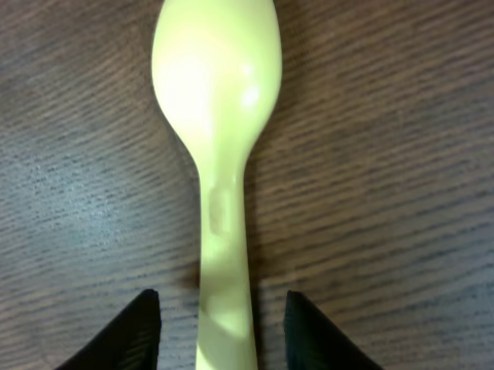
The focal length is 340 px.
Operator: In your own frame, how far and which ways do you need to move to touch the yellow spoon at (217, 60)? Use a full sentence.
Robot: The hand-frame displacement from the fingertips to the yellow spoon at (217, 60) is 0 cm left, 6 cm up and 1 cm forward.
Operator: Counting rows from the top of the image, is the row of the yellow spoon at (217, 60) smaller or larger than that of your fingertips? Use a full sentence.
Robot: The row number is smaller for the yellow spoon at (217, 60).
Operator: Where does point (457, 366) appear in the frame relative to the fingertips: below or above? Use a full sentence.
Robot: Point (457, 366) appears below the fingertips in the frame.
